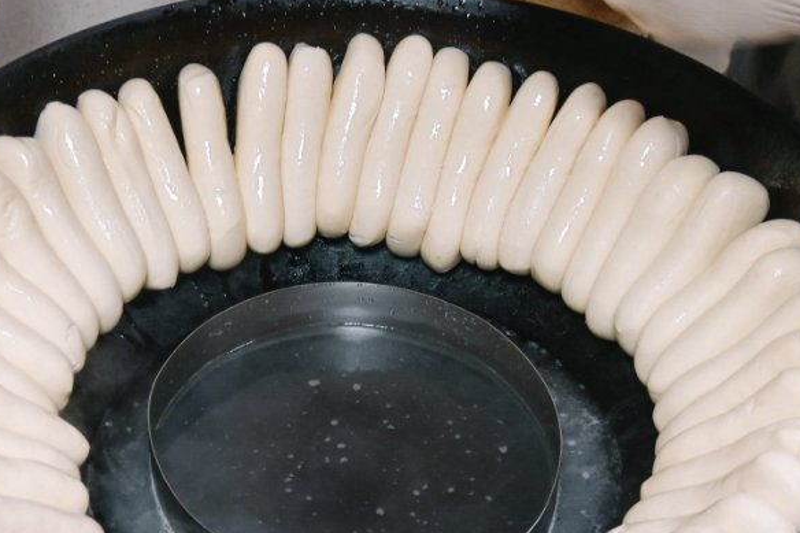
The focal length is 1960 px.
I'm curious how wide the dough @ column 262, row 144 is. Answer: Approx. 3.0 centimeters.
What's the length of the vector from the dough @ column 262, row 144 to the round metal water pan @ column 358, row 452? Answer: Approx. 21.9 centimeters.
